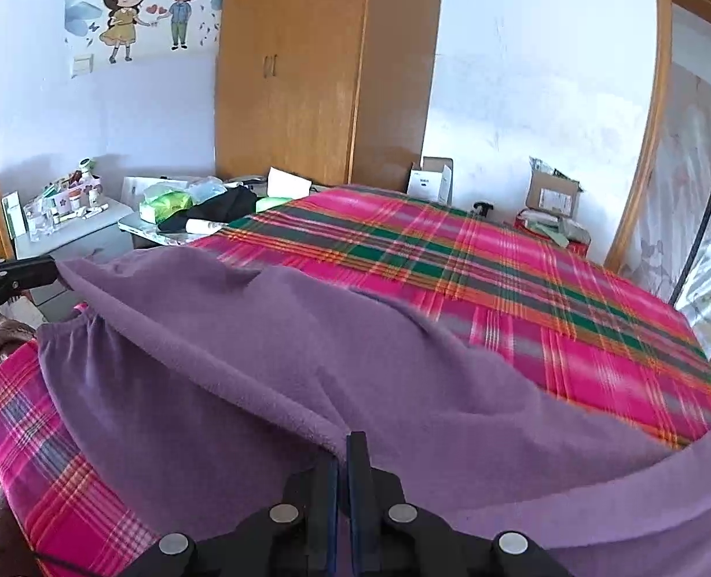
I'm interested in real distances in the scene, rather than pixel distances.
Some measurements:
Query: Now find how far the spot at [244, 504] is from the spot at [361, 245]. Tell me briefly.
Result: 359 mm
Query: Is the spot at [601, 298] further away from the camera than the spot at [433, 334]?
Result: Yes.
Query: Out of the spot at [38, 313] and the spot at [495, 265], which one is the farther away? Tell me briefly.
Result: The spot at [38, 313], it's more distant.
